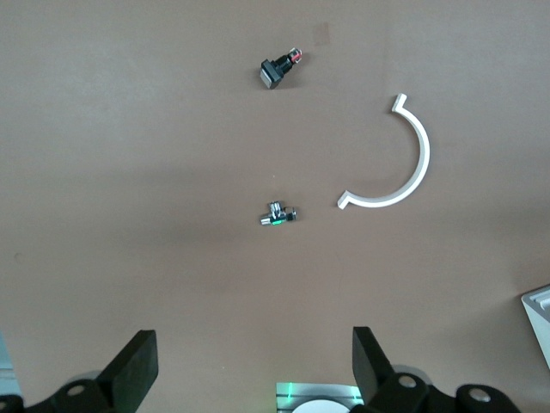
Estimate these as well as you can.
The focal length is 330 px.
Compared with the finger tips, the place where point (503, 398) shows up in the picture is lower.
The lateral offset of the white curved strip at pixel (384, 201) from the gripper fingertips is 18.1 cm right.
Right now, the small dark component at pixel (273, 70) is 39.8 cm from the gripper tips.
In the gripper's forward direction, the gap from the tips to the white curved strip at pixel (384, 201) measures 37.7 cm.
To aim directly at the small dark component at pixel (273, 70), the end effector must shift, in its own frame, up.
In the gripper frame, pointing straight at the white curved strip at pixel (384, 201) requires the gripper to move up.
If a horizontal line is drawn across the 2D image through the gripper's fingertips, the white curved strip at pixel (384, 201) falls above it.
